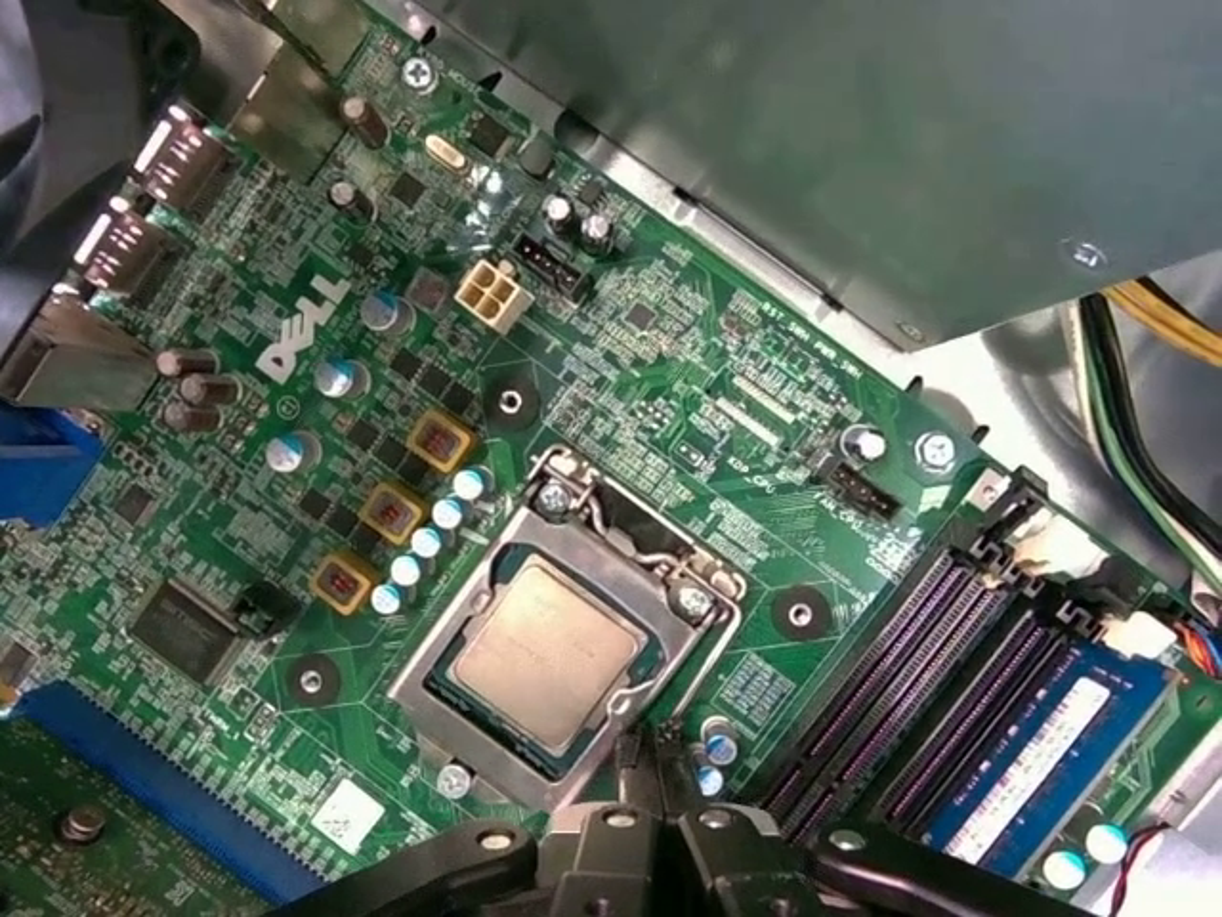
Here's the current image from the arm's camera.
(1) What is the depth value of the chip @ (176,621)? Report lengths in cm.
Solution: Roughly 16.3 centimeters from the viewpoint.
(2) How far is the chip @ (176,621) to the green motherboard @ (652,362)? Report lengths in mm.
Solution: About 117 millimeters.
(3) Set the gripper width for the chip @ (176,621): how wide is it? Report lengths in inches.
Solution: roughly 0.6 inches
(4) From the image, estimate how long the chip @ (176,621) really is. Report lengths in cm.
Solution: Looks like 2.2 centimeters.
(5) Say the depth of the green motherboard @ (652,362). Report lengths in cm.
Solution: Close to 15.9 centimeters.
